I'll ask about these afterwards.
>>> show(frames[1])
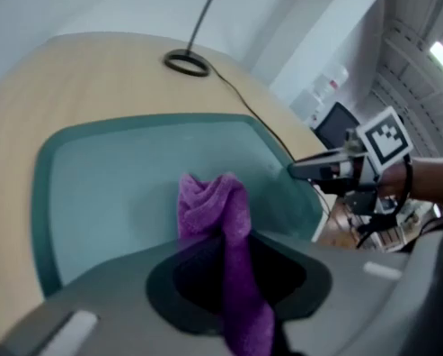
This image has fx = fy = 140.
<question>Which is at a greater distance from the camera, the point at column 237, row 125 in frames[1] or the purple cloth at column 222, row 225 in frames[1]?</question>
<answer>the point at column 237, row 125 in frames[1]</answer>
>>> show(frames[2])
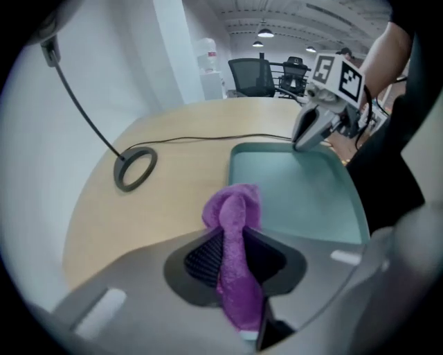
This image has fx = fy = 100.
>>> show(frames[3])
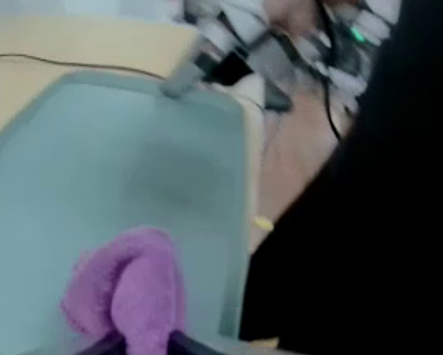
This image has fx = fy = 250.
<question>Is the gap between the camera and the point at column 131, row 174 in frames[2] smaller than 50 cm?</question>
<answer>yes</answer>
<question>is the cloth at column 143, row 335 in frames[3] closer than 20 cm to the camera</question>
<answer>yes</answer>
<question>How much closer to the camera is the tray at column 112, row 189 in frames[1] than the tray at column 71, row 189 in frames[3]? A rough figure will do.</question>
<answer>6 cm</answer>
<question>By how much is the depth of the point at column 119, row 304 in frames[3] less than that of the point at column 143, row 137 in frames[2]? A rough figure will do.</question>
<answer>24 cm</answer>
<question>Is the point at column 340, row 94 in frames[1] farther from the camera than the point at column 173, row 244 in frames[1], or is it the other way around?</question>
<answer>the point at column 340, row 94 in frames[1]</answer>
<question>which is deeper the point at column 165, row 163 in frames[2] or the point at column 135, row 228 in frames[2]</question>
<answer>the point at column 165, row 163 in frames[2]</answer>
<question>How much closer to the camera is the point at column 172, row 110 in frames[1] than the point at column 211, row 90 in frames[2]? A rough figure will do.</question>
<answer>92 cm</answer>
